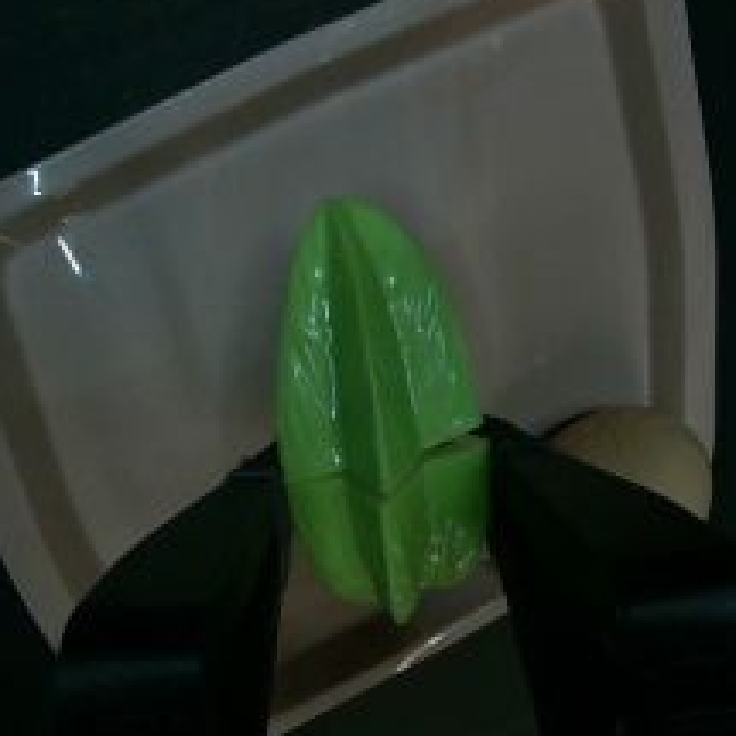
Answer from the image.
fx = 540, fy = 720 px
Estimate the camera's range to the plate at 135,299. [centimeters] Digits only.
16.9
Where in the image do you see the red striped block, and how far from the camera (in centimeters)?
Not found
Which is further off, pixel 114,193 or pixel 320,604?
pixel 320,604
